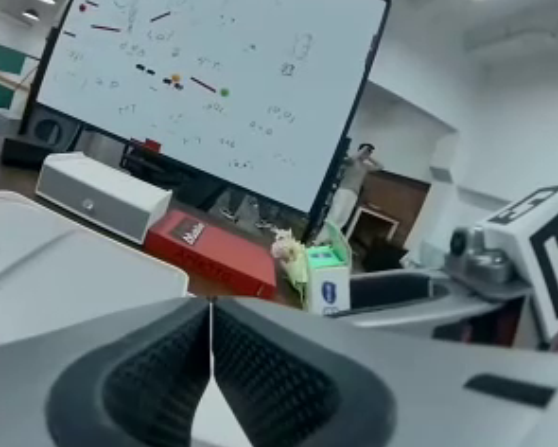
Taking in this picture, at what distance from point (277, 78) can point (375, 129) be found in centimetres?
310.3

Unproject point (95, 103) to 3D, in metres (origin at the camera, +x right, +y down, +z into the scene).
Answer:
(-0.661, -0.422, 0.828)

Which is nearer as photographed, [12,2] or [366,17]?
[366,17]

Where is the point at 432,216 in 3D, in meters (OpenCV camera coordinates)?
(1.962, -0.025, 3.667)

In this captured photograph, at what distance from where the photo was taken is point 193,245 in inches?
20.44

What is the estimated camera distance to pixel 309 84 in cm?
93.9

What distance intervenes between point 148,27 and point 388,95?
3.155 metres

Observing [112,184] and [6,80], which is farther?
[6,80]

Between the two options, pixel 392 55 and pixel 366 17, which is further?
pixel 392 55

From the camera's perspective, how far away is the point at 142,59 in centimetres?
81.2

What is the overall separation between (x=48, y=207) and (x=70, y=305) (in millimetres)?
351

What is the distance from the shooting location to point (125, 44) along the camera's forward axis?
2.564ft

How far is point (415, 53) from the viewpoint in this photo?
2979 mm

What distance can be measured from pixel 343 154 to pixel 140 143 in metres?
0.740

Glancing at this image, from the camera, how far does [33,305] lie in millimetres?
168

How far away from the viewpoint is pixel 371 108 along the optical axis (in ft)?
11.650

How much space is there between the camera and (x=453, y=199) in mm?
3523
